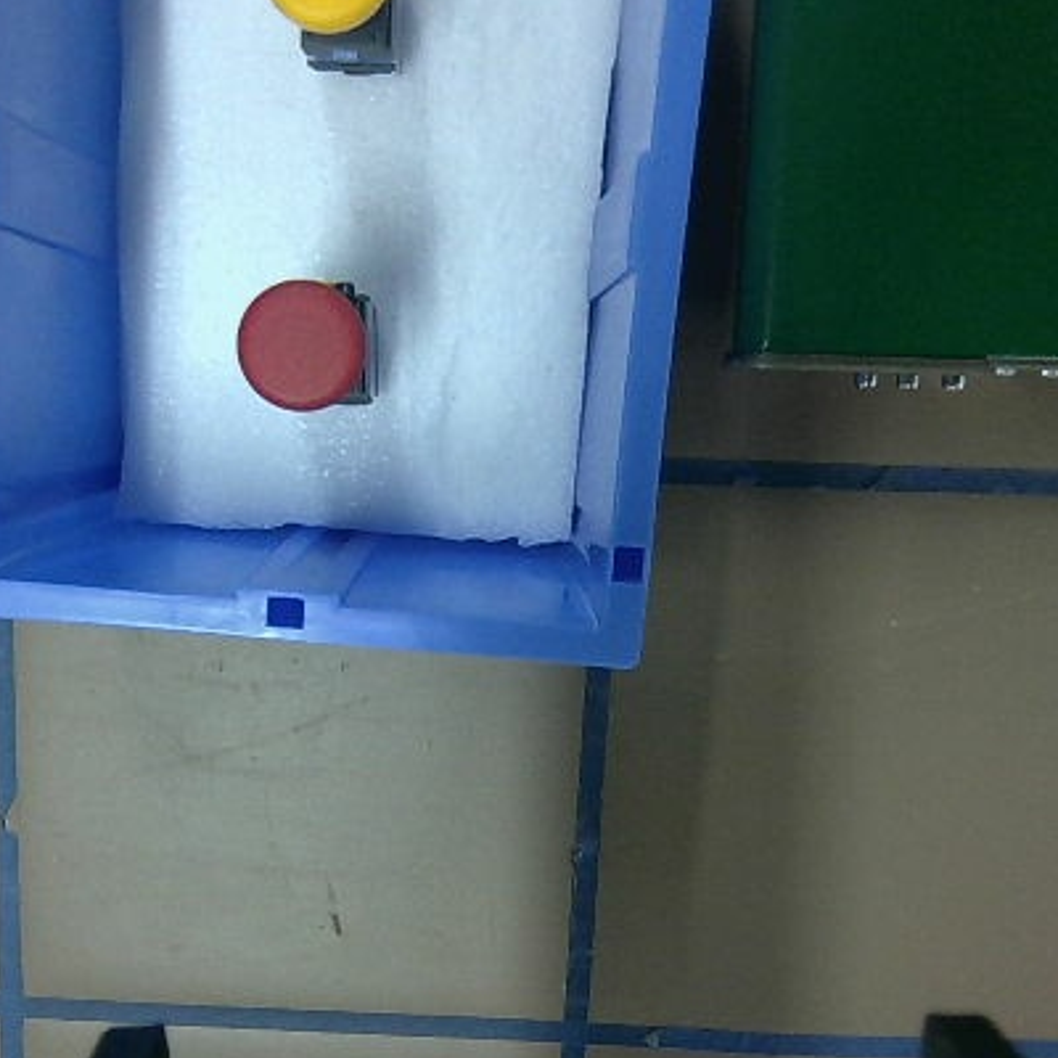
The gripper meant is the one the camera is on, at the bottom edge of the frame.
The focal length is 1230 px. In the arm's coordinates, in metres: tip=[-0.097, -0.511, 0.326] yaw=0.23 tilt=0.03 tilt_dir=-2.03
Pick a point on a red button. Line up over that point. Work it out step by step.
Red button: at (302, 329)
Where the gripper would land: (493, 645)
Gap right in the picture ≈ -0.056 m
Gap up in the picture ≈ 0.114 m
Picture right, in the arm's axes = (cos(yaw), sin(yaw)) = (cos(0.23), sin(0.23)) = (0.974, 0.228)
Picture up, in the arm's axes = (-sin(yaw), cos(yaw)) = (-0.228, 0.974)
Move = gap right × picture right + gap up × picture up = -0.056 × (0.974, 0.228) + 0.114 × (-0.228, 0.974) = (-0.081, 0.098) m
New position = tip + move = (-0.097, -0.511) + (-0.081, 0.098) = (-0.178, -0.413) m
Length of the move = √((-0.081)² + 0.098²) = 0.127 m
Lined up already (within 0.02 m)? 0.127 ≥ 0.02, so no
